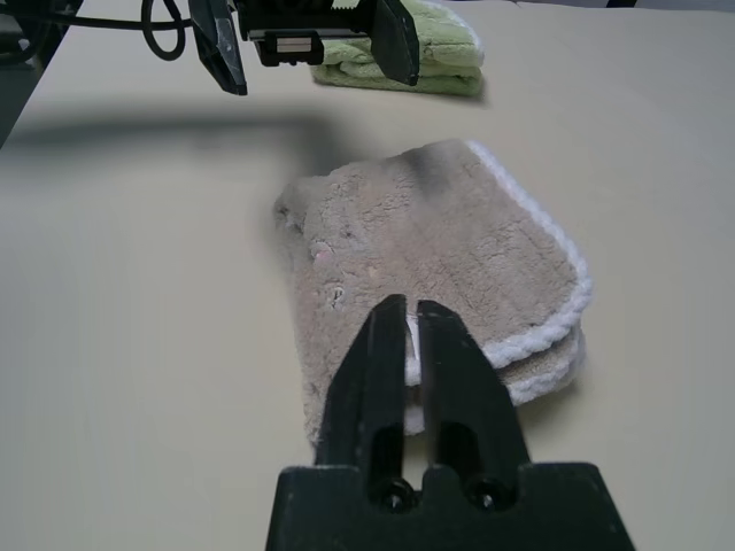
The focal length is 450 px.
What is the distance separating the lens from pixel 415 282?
210 mm

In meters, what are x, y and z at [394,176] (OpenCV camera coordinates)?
(0.019, -0.058, 0.253)

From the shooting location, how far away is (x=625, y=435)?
0.688ft

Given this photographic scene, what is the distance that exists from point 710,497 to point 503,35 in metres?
0.562

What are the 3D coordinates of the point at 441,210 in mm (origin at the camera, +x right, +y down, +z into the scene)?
(42, -36, 235)

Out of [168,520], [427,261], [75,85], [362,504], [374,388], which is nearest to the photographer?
[362,504]

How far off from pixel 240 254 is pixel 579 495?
0.723ft

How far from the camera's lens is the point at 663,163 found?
397mm

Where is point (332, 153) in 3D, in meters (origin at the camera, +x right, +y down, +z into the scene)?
(-0.021, -0.093, 0.334)

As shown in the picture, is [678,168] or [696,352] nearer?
[696,352]

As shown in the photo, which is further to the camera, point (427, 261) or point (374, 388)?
point (427, 261)

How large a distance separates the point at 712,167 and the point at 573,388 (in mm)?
325

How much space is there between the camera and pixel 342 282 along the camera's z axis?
0.684 feet

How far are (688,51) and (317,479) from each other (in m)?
0.837

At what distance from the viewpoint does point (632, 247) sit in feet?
1.010

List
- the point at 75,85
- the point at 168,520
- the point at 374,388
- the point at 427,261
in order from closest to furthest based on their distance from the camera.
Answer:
the point at 374,388, the point at 168,520, the point at 427,261, the point at 75,85

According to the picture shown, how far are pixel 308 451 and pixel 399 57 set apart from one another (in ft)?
0.595

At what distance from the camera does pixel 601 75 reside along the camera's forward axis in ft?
1.726

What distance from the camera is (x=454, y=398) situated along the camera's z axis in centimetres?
8.4

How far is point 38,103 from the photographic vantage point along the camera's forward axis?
326 mm

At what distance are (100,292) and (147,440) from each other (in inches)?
3.38

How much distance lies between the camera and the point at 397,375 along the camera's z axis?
9.0cm
